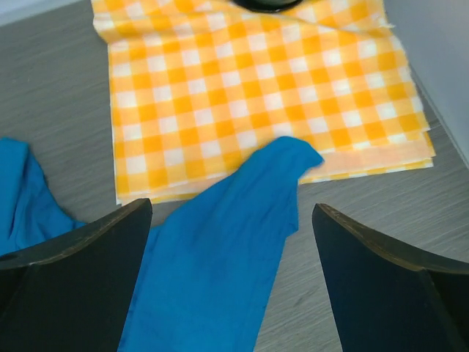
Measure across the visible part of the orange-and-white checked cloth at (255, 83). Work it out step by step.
Actual span ≈ 44.8 cm
Edges: (111, 102), (407, 65)
Span in pixels = √((407 − 111)² + (102 − 65)²) = 298 px
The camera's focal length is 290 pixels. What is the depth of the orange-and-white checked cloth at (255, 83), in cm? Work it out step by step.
Distance from the camera = focal length × actual span / span in pixels = 290 × 44.8 / 298 = 43.6 cm
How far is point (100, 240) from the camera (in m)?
0.096
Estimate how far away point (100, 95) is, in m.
0.428
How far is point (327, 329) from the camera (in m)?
0.354
